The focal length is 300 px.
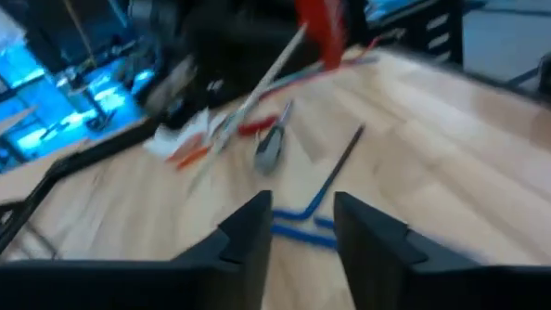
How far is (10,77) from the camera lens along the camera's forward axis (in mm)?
3374

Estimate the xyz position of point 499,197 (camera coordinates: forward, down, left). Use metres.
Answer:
(0.235, 0.033, -0.178)

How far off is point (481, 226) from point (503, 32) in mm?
2361

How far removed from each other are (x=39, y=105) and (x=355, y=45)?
157.50 inches

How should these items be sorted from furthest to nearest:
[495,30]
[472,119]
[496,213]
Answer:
[495,30] → [472,119] → [496,213]

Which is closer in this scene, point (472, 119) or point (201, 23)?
point (201, 23)

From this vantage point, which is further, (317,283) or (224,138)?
(224,138)

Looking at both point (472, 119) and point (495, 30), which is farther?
point (495, 30)

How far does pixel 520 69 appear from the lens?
156.3cm

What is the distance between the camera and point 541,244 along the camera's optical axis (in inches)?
7.72

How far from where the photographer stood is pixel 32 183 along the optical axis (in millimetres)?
721

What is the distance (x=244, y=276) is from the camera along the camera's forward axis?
0.06 meters

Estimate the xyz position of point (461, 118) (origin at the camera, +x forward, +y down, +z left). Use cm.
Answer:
(33.0, -4.1, -20.6)

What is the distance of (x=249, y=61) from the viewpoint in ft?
0.59

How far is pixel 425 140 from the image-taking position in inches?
12.70

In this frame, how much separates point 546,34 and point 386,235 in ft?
7.88

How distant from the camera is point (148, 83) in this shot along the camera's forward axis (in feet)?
0.62

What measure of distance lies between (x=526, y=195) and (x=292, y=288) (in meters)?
0.19

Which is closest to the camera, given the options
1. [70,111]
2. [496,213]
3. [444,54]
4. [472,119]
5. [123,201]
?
[496,213]

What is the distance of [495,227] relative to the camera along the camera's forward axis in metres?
0.22

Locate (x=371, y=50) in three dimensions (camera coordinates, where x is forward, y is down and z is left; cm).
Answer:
(58.9, -20.6, -18.9)

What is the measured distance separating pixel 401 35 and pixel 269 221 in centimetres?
68.2

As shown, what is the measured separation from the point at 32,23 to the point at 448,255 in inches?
165.71
